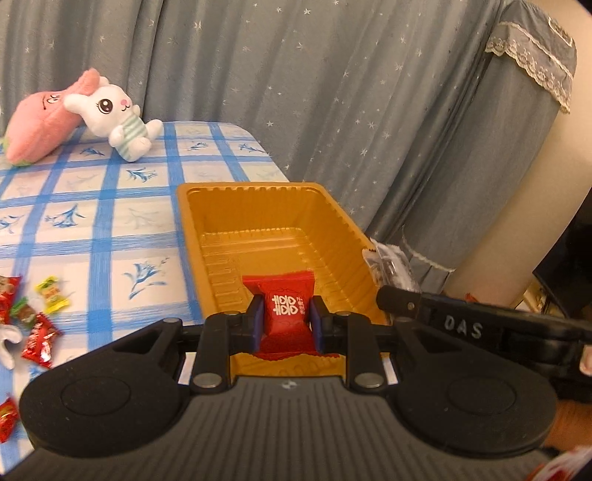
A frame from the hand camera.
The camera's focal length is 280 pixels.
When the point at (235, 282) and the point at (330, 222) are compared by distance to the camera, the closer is the point at (235, 282).
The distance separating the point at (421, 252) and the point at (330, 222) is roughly 0.98 m.
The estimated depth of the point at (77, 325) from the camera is 0.21 m.
